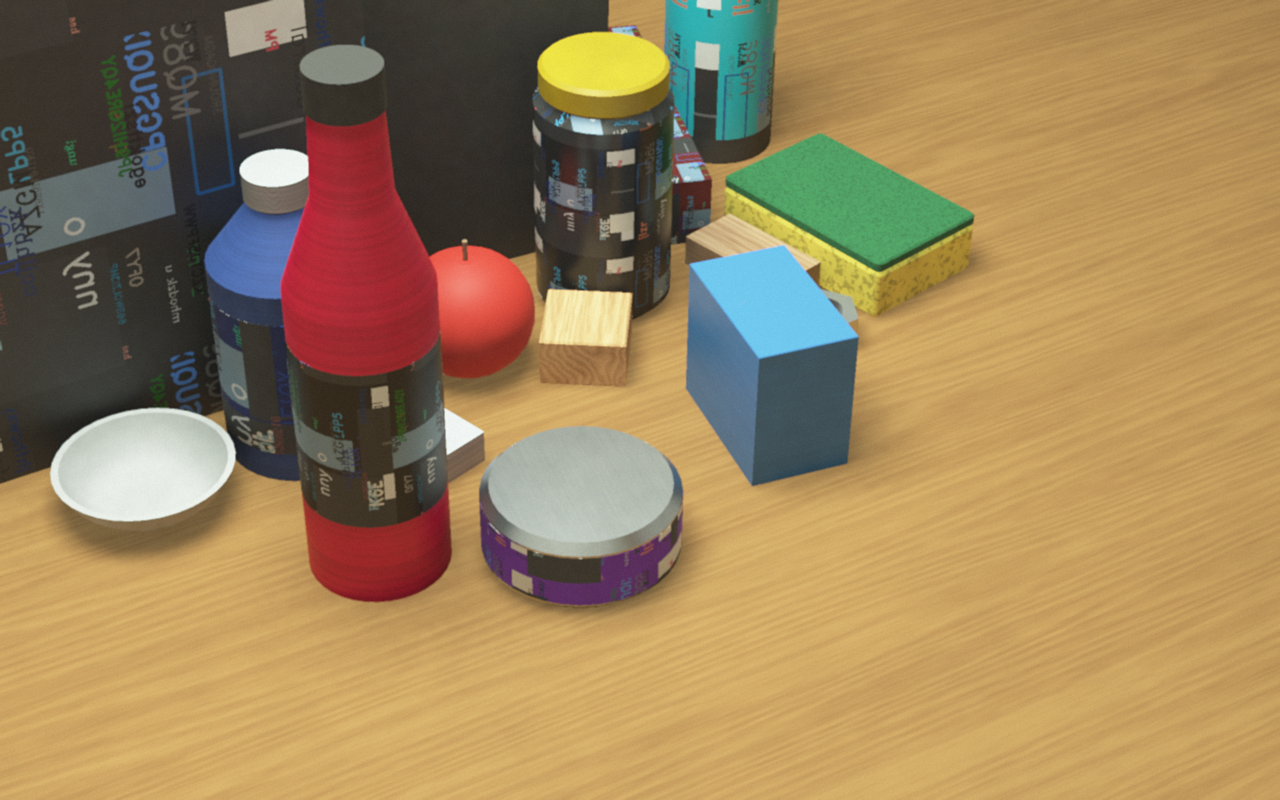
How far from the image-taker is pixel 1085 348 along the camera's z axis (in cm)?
103.0

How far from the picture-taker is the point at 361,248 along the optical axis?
2.585 ft

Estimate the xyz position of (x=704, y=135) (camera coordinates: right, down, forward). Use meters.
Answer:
(0.035, -0.143, 1.156)

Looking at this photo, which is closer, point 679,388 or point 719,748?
point 719,748

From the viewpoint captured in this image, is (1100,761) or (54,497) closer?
(1100,761)

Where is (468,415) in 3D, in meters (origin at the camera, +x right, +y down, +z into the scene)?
(-0.079, 0.007, 0.981)

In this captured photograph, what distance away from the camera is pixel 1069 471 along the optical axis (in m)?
0.95

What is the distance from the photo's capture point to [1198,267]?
1.09 m

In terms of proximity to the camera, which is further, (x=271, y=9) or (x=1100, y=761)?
(x=271, y=9)

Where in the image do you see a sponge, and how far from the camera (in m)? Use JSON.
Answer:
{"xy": [854, 221], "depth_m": 1.058}

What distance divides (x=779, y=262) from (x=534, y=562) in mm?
191

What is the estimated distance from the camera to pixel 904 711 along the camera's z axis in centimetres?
83.2

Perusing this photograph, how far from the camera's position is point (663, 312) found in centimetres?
105.0

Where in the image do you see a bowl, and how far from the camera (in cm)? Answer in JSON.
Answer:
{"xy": [143, 468], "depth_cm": 94.1}

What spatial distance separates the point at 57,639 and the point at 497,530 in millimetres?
181

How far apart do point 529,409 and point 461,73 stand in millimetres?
165

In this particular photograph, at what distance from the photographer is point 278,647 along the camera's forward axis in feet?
2.81

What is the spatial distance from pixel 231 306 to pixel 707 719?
26.4cm

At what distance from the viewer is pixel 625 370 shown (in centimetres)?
99.4
